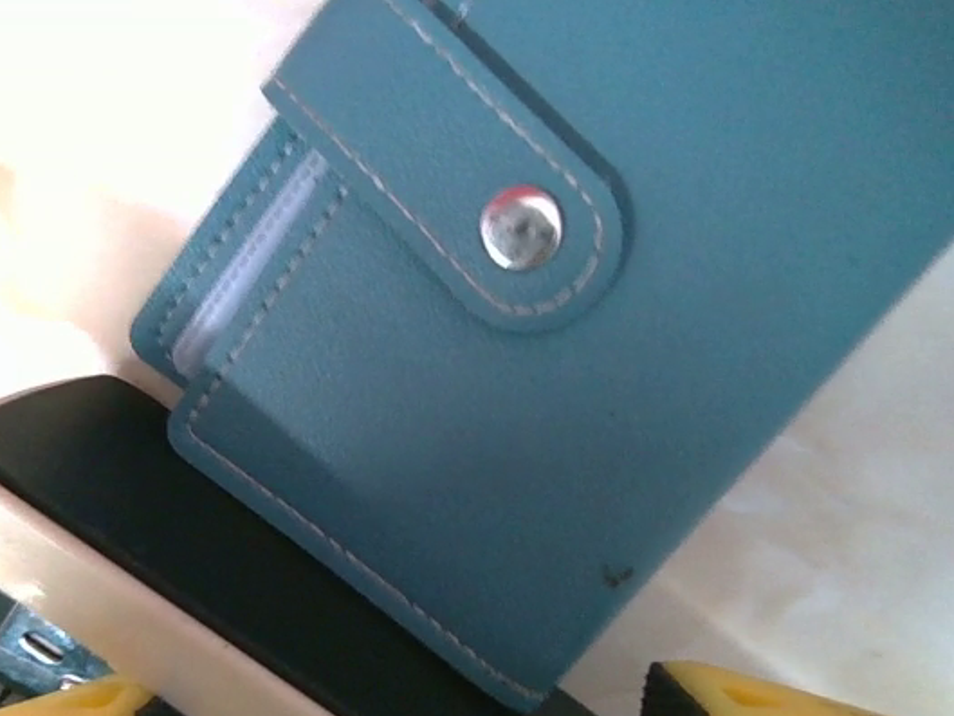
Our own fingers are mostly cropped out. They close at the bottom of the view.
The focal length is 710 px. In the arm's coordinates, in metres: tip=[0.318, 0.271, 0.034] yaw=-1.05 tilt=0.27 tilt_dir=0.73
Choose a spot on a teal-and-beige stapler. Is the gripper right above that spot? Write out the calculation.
Teal-and-beige stapler: pixel (170, 567)
Going straight down, the gripper lands at: (425, 697)
Gap right in the picture ≈ -0.027 m
Gap up in the picture ≈ 0.023 m
Picture right, in the arm's axes = (cos(yaw), sin(yaw)) = (cos(-1.05), sin(-1.05)) = (0.498, -0.867)
Picture up, in the arm's axes = (-sin(yaw), cos(yaw)) = (0.867, 0.498)
Move = gap right × picture right + gap up × picture up = -0.027 × (0.498, -0.867) + 0.023 × (0.867, 0.498) = (0.006, 0.035) m
New position = tip + move = (0.318, 0.271) + (0.006, 0.035) = (0.324, 0.306) m
Length of the move = √(0.006² + 0.035²) = 0.036 m
Lined up (within 0.02 m)? 0.036 ≥ 0.02, so no
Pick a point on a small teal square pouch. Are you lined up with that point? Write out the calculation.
Small teal square pouch: pixel (565, 296)
Going straight down, the gripper lands at: (425, 697)
Gap right in the picture ≈ 0.017 m
Gap up in the picture ≈ 0.051 m
Picture right, in the arm's axes = (cos(yaw), sin(yaw)) = (cos(-1.05), sin(-1.05)) = (0.498, -0.867)
Picture up, in the arm's axes = (-sin(yaw), cos(yaw)) = (0.867, 0.498)
Move = gap right × picture right + gap up × picture up = 0.017 × (0.498, -0.867) + 0.051 × (0.867, 0.498) = (0.053, 0.011) m
New position = tip + move = (0.318, 0.271) + (0.053, 0.011) = (0.371, 0.282) m
Length of the move = √(0.053² + 0.011²) = 0.054 m
Lined up (within 0.02 m)? 0.054 ≥ 0.02, so no
